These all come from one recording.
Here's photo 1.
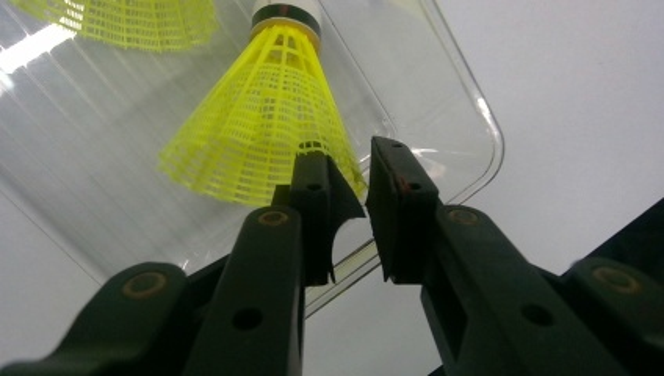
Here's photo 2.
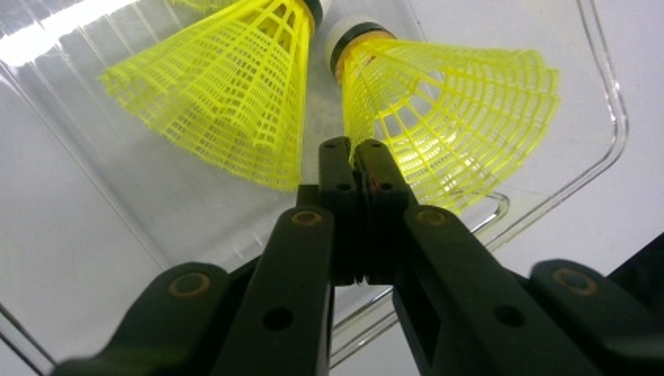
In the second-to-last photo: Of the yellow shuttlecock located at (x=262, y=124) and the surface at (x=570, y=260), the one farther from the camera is the surface at (x=570, y=260).
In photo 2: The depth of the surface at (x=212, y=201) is 14.5 centimetres.
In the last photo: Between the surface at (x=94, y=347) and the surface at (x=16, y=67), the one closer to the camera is the surface at (x=16, y=67).
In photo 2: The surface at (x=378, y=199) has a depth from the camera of 8.2 centimetres.
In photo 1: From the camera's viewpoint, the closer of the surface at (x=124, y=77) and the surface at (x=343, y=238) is the surface at (x=124, y=77).
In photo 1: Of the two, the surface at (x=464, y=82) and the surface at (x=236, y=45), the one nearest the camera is the surface at (x=236, y=45).
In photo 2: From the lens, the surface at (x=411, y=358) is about 18.7 centimetres away.
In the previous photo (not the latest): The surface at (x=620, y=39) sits 18.1 centimetres from the camera.
